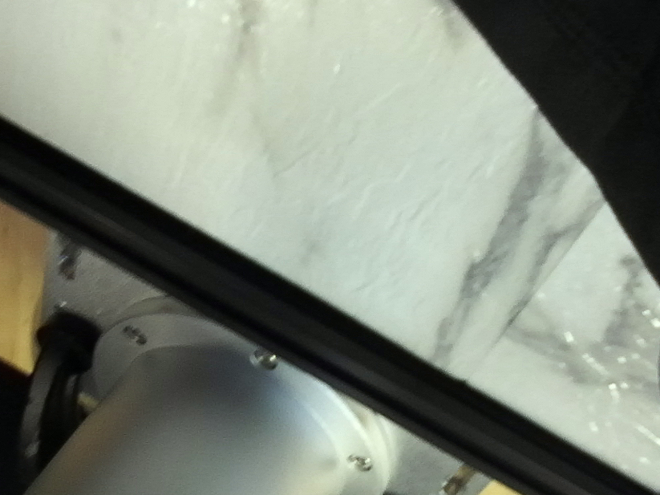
Along the camera's viewing axis, the point at (500,473) is two hundred eighty-five millimetres out.
The point at (50,281) lies at roughly three hundred forty-nine millimetres from the camera.
Measured in 3D, the distance from the point at (520,184) to the point at (500,473) is one hundred nine millimetres.
The distance of the point at (442,160) from the point at (50,281) is about one hundred eighty-four millimetres.
The point at (623,386) lies at a distance from the point at (290,158) of about one hundred twenty-one millimetres.
